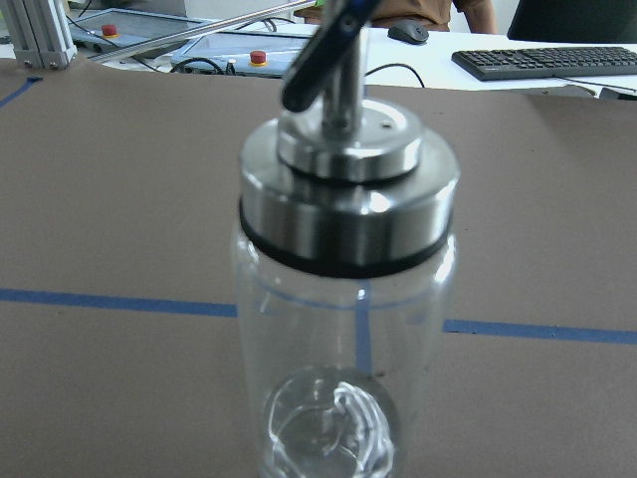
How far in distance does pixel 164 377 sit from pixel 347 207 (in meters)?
0.19

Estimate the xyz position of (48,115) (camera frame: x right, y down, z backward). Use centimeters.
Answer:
(-28.7, -13.0, -48.6)

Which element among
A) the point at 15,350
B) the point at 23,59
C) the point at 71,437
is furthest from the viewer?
the point at 23,59

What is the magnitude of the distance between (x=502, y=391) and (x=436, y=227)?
0.18 meters

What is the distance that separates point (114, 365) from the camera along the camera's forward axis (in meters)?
0.25

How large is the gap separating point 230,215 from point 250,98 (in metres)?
0.23

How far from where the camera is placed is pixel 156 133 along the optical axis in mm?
463

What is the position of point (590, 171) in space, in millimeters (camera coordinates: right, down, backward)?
(262, -63, -444)

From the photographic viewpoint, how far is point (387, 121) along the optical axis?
0.350 feet

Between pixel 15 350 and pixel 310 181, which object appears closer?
pixel 310 181

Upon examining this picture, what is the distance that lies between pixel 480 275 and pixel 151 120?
1.196 ft

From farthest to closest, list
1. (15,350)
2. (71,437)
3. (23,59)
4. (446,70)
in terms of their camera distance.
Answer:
(446,70) > (23,59) > (15,350) > (71,437)

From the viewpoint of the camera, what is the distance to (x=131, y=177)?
0.40 metres

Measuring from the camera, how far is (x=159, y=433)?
221 millimetres

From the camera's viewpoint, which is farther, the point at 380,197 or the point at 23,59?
the point at 23,59

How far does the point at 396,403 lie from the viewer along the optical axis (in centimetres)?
19.7

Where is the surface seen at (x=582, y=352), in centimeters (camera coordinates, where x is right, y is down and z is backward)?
(15.6, 6.8, -27.2)

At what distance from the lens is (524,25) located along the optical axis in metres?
0.65

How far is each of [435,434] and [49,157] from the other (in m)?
0.40

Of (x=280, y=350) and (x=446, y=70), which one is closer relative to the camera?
(x=280, y=350)

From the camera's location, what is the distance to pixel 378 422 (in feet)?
0.59

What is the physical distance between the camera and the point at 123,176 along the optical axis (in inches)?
15.70

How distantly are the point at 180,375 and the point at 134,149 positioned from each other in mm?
266
